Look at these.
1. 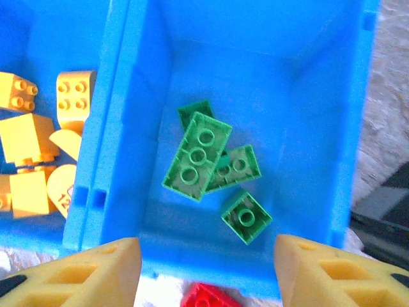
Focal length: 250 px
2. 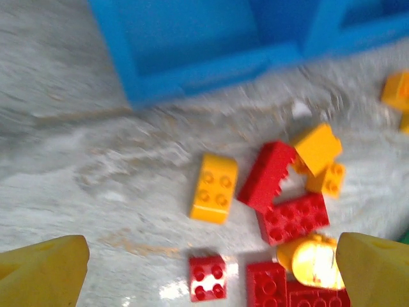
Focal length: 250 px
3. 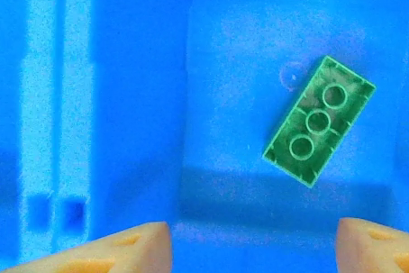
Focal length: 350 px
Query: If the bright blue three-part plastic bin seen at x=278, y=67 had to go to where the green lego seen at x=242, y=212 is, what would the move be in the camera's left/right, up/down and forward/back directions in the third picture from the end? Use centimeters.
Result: left: 4.5, down: 14.0 and back: 4.6
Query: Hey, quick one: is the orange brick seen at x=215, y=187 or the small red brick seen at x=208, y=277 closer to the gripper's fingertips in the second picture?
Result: orange brick
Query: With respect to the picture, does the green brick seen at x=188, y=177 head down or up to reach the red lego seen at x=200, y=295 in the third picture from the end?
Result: down
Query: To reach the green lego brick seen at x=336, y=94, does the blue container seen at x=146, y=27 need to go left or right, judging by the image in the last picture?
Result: right
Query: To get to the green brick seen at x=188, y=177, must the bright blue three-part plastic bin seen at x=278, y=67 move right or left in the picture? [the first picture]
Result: left
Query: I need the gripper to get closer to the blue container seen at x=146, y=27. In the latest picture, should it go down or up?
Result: up
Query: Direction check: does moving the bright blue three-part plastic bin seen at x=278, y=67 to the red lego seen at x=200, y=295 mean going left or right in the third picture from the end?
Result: left
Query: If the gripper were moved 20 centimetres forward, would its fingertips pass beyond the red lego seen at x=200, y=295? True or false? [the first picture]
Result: True.
